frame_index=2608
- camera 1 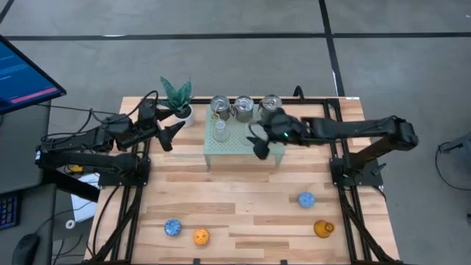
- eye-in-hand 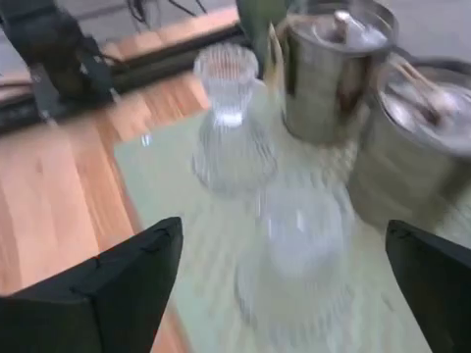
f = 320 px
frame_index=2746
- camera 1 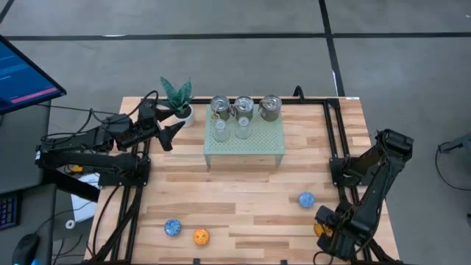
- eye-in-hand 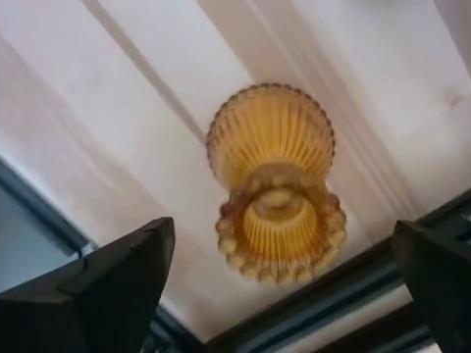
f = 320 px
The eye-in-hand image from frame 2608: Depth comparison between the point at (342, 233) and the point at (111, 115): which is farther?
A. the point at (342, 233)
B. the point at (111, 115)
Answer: B
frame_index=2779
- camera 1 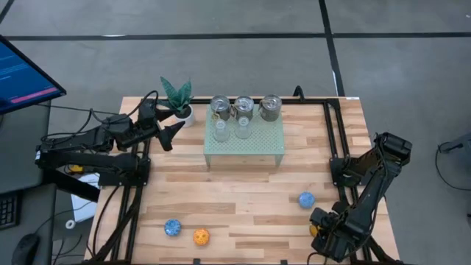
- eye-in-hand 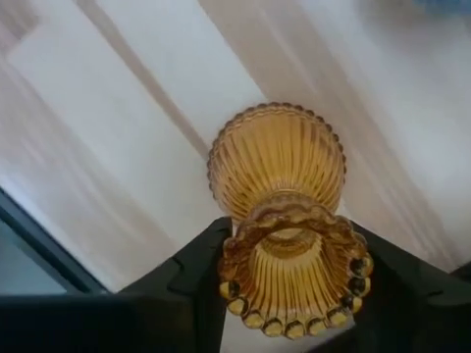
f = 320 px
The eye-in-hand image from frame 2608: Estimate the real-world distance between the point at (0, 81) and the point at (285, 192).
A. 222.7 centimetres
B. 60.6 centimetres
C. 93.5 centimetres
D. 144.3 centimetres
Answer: B
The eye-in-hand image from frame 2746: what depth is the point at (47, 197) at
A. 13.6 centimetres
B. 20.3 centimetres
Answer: B
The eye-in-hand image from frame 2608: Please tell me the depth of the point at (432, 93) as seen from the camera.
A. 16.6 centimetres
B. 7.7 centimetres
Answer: A
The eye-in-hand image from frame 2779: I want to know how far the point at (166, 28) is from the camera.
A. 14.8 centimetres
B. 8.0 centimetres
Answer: A
